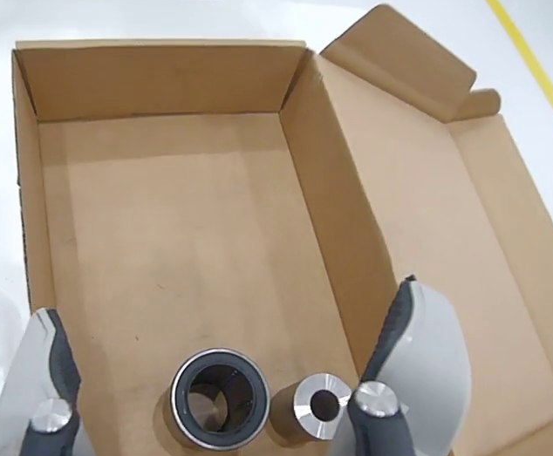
Which has the larger distance to the camera, point [200, 249] or the smaller steel bushing @ [315, 408]? Reply in plain English. Answer: Point [200, 249] is more distant.
How far into the scene is point [329, 110], counting from the camera? Reply in plain English. Answer: Somewhere near 32.6 centimetres.
How much distance separates the camera from point [139, 403]? Reply in plain English. Answer: 24.5 centimetres from the camera.
